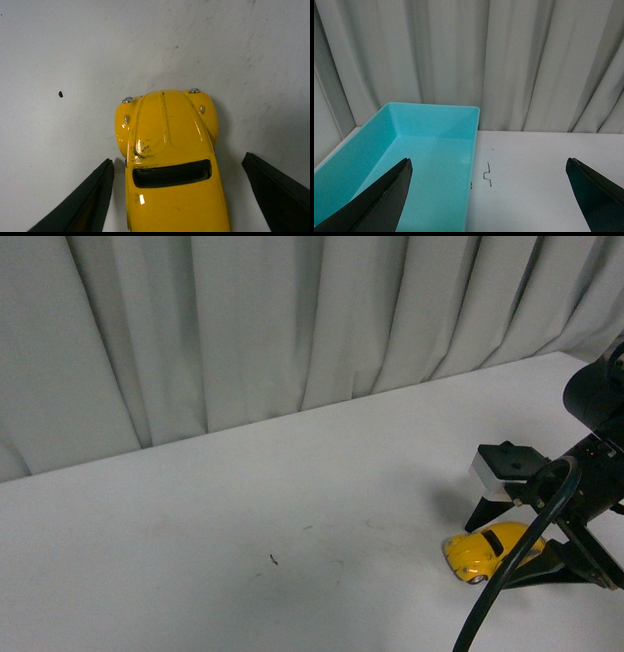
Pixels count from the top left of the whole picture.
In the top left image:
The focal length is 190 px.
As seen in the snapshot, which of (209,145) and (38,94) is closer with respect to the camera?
(209,145)

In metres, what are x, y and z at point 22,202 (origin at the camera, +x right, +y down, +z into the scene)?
(-0.074, 0.047, 0.107)

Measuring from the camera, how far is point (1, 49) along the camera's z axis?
0.379ft

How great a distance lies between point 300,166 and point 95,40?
0.445ft

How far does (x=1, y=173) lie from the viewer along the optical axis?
10.8cm

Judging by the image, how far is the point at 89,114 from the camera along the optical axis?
10.9 cm

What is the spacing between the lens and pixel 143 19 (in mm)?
114

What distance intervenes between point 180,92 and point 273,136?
0.192 feet

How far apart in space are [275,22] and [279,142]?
6.8 centimetres

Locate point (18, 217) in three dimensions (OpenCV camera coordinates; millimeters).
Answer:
(-76, 55, 106)

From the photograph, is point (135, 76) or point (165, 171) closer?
point (165, 171)

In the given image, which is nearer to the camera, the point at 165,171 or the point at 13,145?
the point at 165,171

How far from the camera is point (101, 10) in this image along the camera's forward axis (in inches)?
4.56

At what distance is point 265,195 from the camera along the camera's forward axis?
0.079 meters

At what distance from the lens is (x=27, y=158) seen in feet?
0.357

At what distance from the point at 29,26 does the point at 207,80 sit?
0.369 ft

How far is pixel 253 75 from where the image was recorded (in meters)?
0.108

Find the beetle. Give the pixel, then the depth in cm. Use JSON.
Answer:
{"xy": [169, 140], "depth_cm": 8.2}
